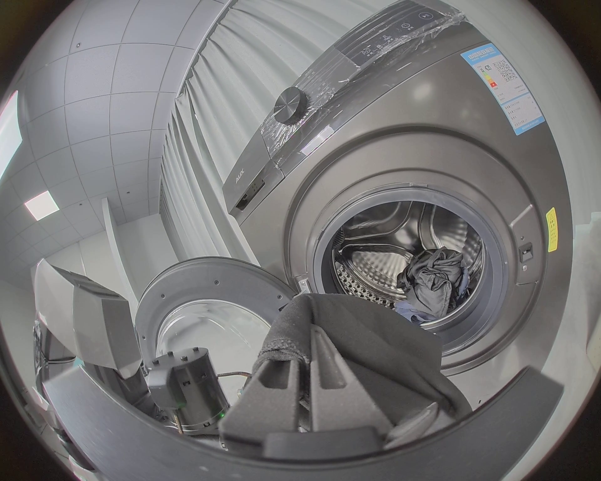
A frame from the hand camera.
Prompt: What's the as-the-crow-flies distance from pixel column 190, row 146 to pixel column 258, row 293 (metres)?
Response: 1.687 m

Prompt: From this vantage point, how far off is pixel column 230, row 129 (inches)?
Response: 40.2 in

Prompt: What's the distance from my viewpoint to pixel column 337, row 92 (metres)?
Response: 0.157 m

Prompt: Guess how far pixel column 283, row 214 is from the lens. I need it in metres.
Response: 0.296 m

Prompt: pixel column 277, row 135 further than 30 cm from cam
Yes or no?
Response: no

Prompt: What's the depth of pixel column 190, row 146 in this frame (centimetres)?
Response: 124.5 cm

